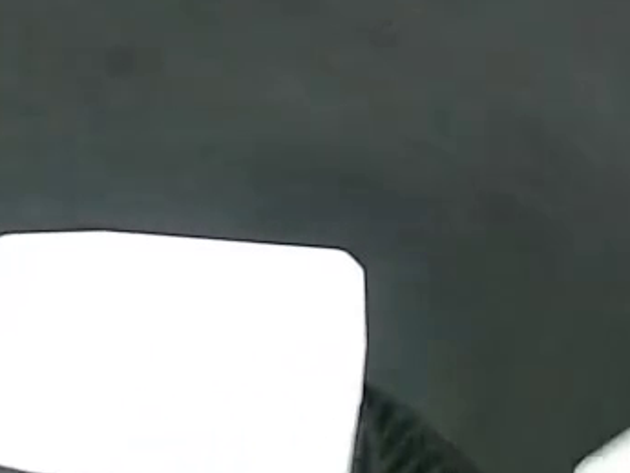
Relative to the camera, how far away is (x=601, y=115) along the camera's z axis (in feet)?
0.512

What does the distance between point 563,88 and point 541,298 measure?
0.041m

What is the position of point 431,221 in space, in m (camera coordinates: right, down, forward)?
(0.022, -0.003, 0.159)

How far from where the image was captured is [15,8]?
14.3 centimetres

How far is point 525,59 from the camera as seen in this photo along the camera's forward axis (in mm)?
152

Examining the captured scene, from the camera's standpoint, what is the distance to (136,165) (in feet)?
0.496

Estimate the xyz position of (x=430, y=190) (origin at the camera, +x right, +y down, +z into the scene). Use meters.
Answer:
(0.022, -0.009, 0.157)

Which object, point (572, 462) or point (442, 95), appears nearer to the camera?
point (442, 95)

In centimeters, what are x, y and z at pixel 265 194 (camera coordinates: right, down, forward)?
(-0.9, -0.8, 15.5)

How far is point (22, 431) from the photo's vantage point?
0.100 meters

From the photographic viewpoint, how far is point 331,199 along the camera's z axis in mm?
156

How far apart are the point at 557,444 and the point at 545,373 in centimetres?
1.7

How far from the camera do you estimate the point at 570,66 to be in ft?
0.502

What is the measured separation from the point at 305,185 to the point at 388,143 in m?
0.017

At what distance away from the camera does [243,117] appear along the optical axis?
151 millimetres

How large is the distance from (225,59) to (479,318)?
69mm

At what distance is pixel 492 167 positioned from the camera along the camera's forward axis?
0.157 m

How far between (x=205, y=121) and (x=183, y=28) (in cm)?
1.6

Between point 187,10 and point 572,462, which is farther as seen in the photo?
point 572,462
